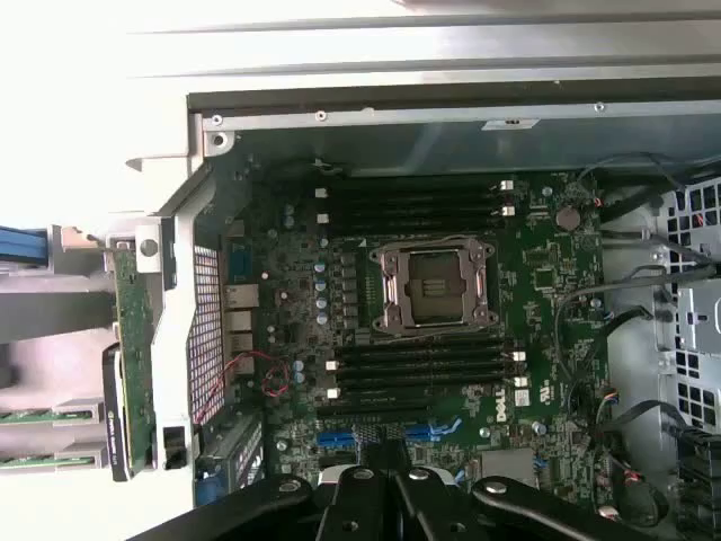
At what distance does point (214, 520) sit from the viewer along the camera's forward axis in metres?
0.08

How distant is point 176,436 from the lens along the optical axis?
20.8 centimetres

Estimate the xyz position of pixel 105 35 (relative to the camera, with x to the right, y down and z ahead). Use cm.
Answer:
(-22.0, -20.8, 38.0)

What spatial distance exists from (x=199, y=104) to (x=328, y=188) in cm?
15.5

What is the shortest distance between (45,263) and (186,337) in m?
0.20

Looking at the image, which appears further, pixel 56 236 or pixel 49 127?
pixel 49 127

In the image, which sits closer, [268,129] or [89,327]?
[268,129]

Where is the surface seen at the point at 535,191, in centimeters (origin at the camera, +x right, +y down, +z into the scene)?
(14.7, -7.1, 36.8)

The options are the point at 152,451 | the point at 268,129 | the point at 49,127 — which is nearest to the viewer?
the point at 268,129

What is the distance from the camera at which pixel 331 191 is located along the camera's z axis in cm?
35.9

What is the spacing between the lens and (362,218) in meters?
0.36

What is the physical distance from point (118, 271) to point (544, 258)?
322 millimetres

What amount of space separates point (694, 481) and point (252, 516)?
1.190 ft

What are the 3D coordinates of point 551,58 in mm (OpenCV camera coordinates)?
(170, -192, 388)

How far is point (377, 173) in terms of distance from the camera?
14.15 inches

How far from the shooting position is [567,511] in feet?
0.29

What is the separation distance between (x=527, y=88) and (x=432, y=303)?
0.18 meters

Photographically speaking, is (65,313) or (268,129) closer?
(268,129)

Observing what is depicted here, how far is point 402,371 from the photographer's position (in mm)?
359

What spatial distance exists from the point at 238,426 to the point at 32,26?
38.2cm

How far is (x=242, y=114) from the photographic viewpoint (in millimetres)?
213

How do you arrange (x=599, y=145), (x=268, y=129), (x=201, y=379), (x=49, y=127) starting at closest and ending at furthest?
1. (x=268, y=129)
2. (x=201, y=379)
3. (x=599, y=145)
4. (x=49, y=127)

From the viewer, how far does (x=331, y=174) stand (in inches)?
13.77
